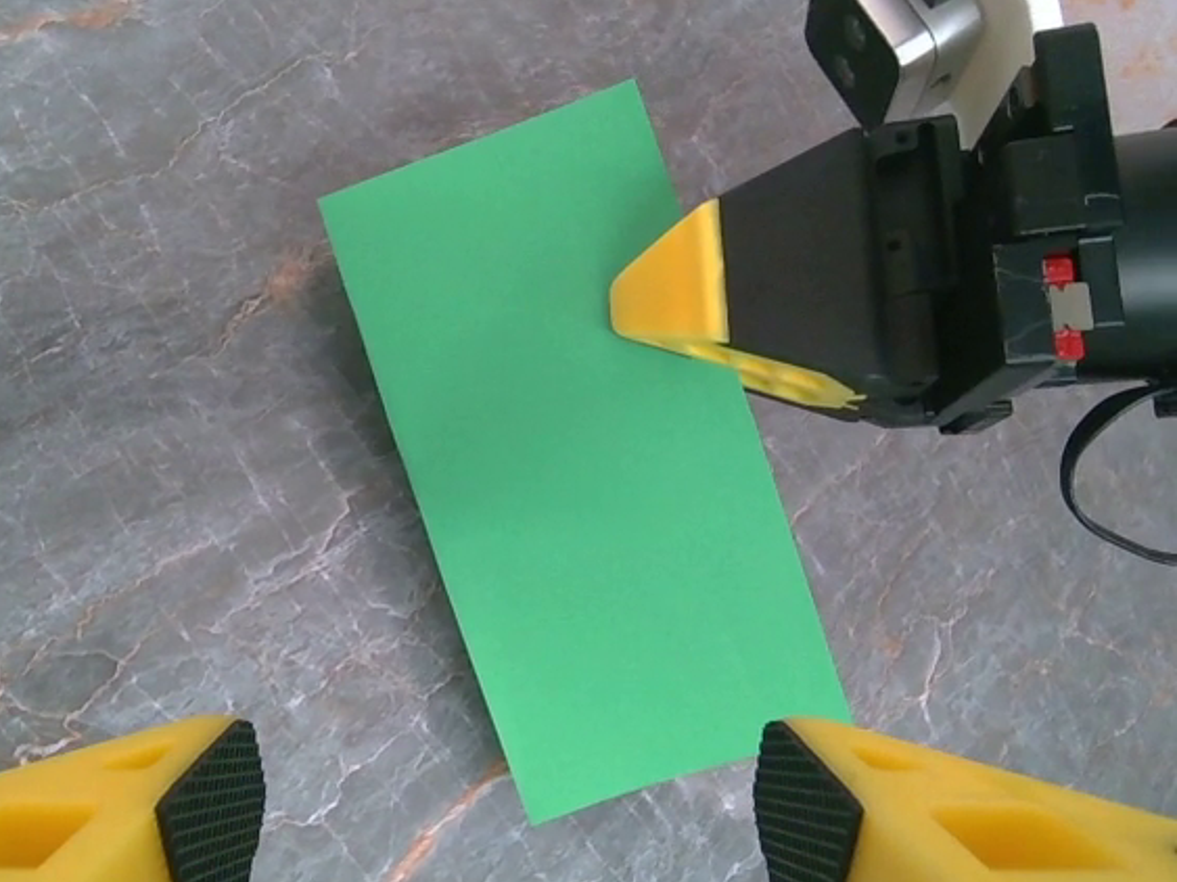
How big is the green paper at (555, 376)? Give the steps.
Physical span ≈ 18.1 cm
Endpoints: (475, 142), (691, 769)
Span in pixels = √((691 − 475)² + (769 − 142)²) = 663 px
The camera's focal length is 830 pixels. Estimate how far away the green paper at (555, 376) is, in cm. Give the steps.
Depth = focal length × physical span ÷ span in pixels = 830 × 18.1 ÷ 663 = 22.7 cm
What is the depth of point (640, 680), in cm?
22.3
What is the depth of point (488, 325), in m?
0.225
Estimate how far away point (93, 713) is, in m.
0.210
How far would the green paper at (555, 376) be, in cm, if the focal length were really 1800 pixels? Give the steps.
Depth = focal length × physical span ÷ span in pixels = 1800 × 18.1 ÷ 663 = 49.1 cm
